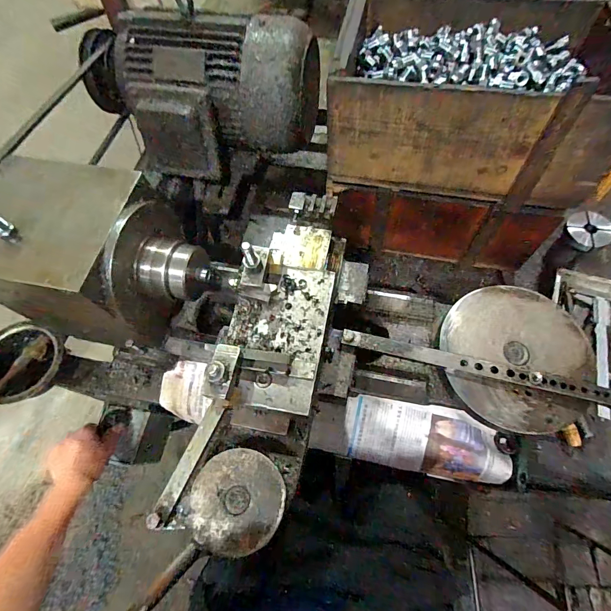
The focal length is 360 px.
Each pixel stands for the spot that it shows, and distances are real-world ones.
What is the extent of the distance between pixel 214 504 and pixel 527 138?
1.775ft

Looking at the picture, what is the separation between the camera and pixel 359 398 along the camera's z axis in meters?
0.537

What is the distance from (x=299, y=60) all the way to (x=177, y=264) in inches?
14.36

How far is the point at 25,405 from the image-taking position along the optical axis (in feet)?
4.388

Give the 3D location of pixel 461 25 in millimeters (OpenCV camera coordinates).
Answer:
(227, -404, 517)

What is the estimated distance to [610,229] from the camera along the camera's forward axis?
55.2 centimetres

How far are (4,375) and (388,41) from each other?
75.1 centimetres

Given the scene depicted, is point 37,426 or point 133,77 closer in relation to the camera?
point 133,77

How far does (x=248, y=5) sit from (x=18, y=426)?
1.635m

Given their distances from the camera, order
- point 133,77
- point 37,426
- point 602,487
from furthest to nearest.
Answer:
point 37,426, point 133,77, point 602,487

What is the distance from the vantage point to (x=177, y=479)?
38.3cm

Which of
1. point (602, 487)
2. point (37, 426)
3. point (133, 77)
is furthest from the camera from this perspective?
point (37, 426)

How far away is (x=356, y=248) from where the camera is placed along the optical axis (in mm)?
653

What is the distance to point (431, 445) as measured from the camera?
20.30 inches

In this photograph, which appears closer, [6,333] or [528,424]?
[528,424]

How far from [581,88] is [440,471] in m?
0.502

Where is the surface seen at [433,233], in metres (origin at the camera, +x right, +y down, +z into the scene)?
(0.224, -0.123, 0.618)

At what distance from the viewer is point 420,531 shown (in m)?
0.508

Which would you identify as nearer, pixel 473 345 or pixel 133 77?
pixel 473 345

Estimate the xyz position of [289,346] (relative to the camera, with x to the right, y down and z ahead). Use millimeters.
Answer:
(-17, 47, 413)

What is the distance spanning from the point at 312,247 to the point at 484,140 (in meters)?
0.254

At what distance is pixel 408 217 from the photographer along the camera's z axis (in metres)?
0.608

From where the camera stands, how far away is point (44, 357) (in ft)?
2.015
